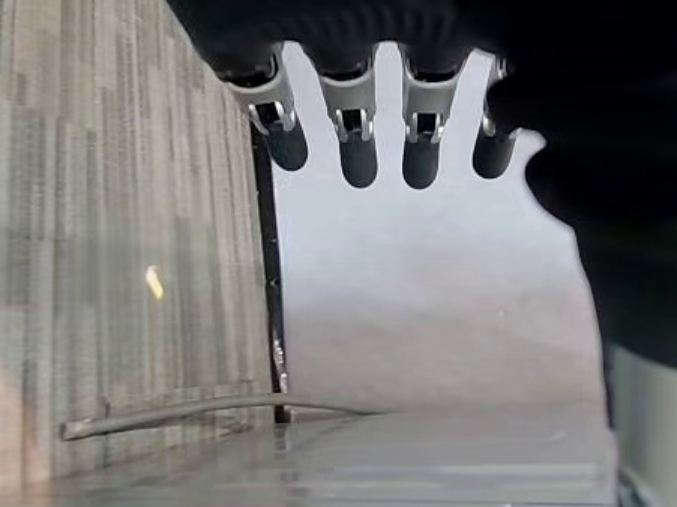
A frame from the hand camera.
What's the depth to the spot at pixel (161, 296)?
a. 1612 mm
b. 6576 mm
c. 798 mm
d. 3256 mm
c
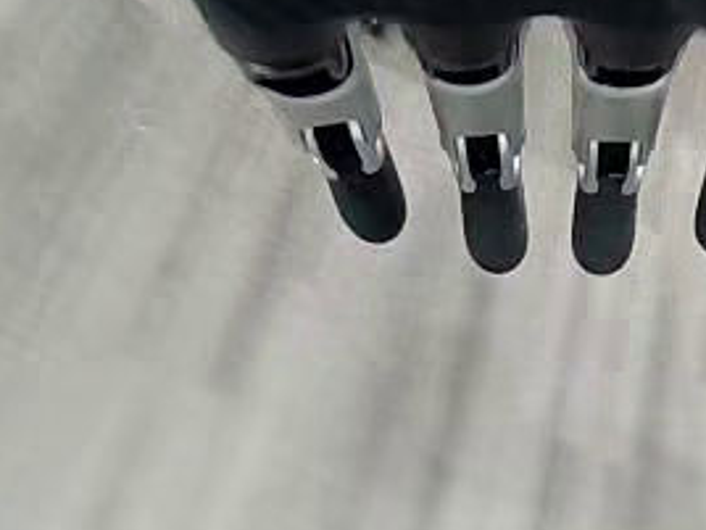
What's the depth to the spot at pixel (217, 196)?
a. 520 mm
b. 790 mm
b
